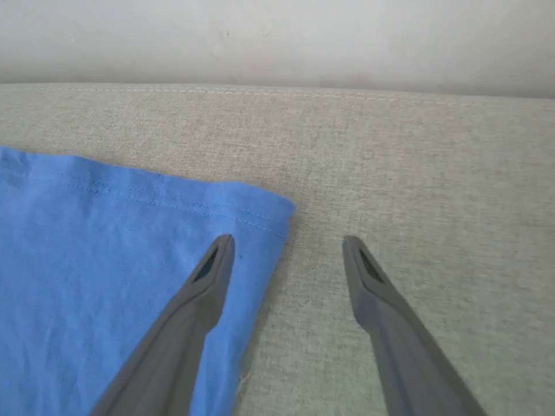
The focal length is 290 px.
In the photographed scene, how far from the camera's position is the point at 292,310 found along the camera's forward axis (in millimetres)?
160

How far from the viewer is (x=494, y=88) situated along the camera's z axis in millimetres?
242

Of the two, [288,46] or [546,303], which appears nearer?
[546,303]

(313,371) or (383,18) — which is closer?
(313,371)

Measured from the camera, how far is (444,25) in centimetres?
19.8

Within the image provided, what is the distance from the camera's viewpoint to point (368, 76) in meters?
0.261

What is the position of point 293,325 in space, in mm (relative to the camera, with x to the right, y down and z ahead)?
(9, 65, 157)

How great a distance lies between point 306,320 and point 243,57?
0.241 m

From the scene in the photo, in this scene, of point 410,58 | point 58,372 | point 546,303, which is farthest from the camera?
point 410,58

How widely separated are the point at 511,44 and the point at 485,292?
188mm

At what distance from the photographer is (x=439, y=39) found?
0.687 ft

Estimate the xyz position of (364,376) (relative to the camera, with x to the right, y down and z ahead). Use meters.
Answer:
(0.045, 0.086, 0.143)

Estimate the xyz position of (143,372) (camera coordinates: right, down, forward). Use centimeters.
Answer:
(-2.8, 3.5, 6.1)

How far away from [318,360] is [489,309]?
92 millimetres

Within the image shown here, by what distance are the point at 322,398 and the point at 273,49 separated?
265 millimetres

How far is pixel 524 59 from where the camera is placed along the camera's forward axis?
20.9cm

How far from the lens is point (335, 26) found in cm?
21.8

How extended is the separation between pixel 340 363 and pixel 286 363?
0.029 m

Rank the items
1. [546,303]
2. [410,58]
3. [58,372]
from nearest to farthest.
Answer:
[546,303] < [58,372] < [410,58]

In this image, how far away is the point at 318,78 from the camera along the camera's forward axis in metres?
0.277

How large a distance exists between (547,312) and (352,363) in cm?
10.0

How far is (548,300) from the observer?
0.131 m

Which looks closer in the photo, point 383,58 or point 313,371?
point 313,371
